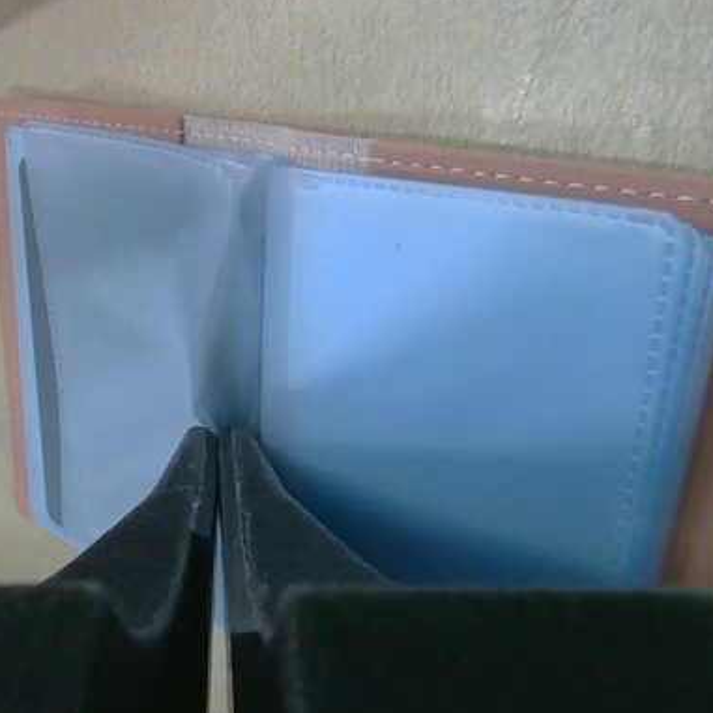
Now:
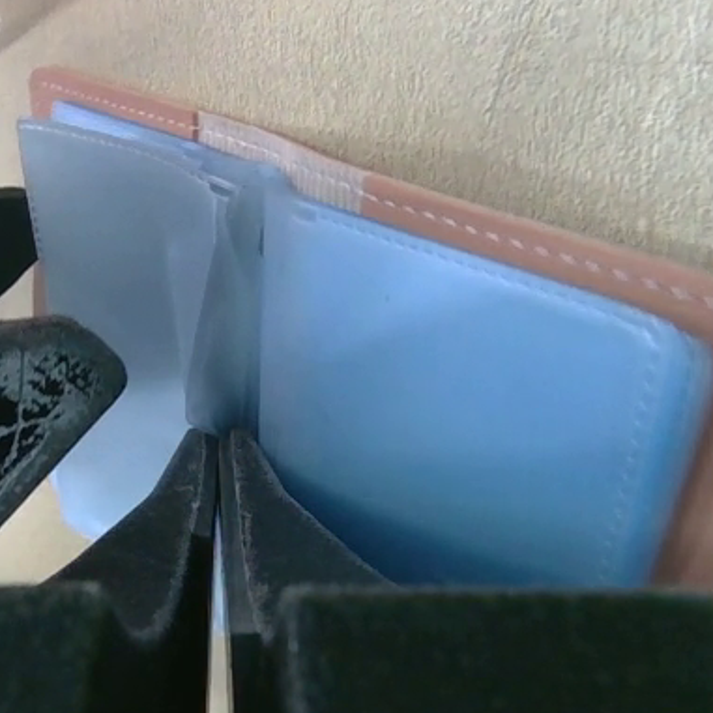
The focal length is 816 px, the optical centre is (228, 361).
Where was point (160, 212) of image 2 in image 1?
[160, 205]
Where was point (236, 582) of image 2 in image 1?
on the gripper
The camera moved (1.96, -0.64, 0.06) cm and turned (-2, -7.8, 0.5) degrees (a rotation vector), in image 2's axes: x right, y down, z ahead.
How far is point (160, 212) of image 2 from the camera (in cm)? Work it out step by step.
Same point in image 1: (160, 205)
Lens distortion: small
With the camera's turn undone = (160, 205) rotated by (2, 7.8, -0.5) degrees = (270, 176)
Shift in x = 270 - 160 = 110 px
Pixels from centre = 270 - 228 = 42 px
Depth = (focal length · move right - pixels from centre · move ahead) / shift = (816 · 1.96 - 42 · 0.06) / 110 = (1599.36 - 2.52) / 110 = 1596.84 / 110 = 14.5 cm
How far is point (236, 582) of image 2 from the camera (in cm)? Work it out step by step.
Same point in image 1: it moves with the camera, so can't triangulate
Depth by eye ≈ 8.1 cm
